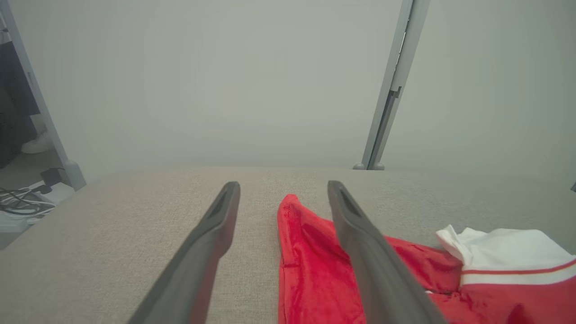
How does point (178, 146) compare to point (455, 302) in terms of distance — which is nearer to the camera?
point (455, 302)

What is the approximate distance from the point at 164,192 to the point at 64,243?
0.137 m

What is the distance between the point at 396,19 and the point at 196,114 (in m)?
0.612

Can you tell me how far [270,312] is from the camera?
0.203 meters

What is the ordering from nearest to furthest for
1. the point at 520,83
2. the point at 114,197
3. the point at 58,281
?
the point at 58,281
the point at 114,197
the point at 520,83

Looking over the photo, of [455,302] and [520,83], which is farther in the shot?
[520,83]

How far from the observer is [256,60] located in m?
0.598

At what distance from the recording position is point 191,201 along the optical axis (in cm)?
34.1

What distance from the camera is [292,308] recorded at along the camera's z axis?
0.199m

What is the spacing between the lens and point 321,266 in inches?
9.51

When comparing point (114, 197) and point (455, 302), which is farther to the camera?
point (114, 197)

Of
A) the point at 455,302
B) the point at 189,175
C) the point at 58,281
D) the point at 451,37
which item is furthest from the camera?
the point at 451,37

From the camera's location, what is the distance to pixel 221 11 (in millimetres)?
536

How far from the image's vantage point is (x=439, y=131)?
2.451ft

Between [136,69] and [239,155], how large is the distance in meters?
0.367

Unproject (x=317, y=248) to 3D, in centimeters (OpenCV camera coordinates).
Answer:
(3.2, 8.6, 25.1)

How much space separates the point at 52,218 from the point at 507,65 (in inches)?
45.14

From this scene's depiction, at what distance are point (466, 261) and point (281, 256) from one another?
0.603 feet

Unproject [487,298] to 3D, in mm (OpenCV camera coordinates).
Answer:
(176, 112, 187)

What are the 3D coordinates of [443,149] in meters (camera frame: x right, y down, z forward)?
(0.556, -0.083, 0.783)

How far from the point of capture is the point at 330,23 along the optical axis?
568 mm

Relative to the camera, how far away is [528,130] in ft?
2.485

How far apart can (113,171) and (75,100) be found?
235 mm
